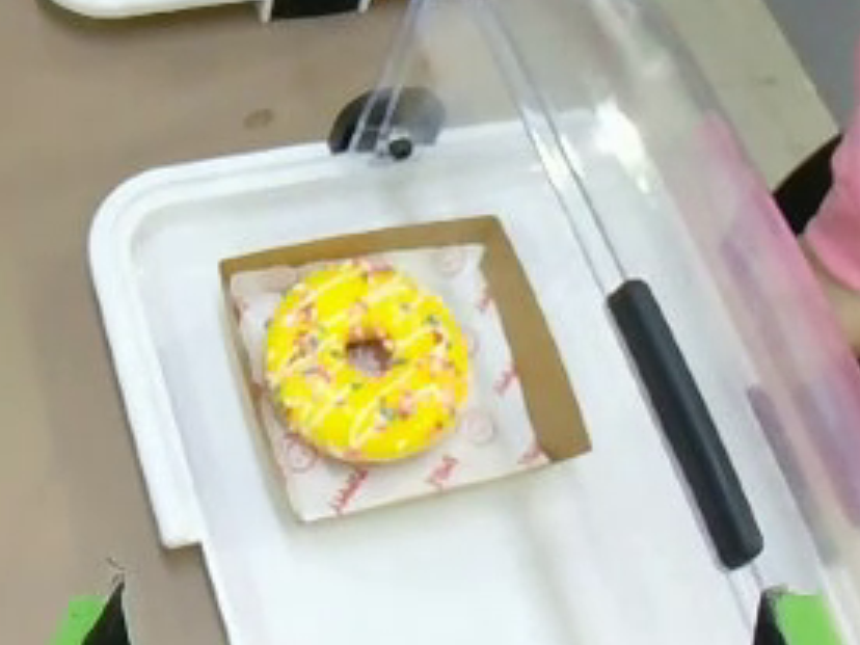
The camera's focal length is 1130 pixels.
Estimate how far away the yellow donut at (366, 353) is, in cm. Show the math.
True span: about 9.0 cm
Edges: (266, 361), (465, 361)
Span in the image = 465 - 266 = 199 px
Depth = focal length * true span / span in the image = 1130 * 9.0 / 199 = 51.1 cm
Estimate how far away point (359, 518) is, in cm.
49.4
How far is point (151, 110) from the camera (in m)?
0.573
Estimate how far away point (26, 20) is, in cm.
58.1
